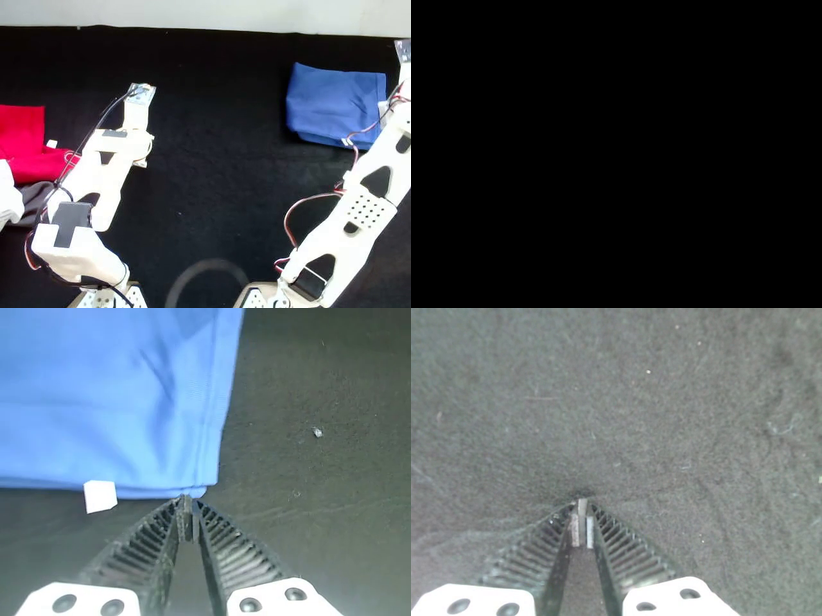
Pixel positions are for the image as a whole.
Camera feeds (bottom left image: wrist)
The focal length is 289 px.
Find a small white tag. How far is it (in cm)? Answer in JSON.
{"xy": [99, 496], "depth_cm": 18.7}
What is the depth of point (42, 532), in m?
0.198
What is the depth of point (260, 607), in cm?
7.5
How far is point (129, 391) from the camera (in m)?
0.197
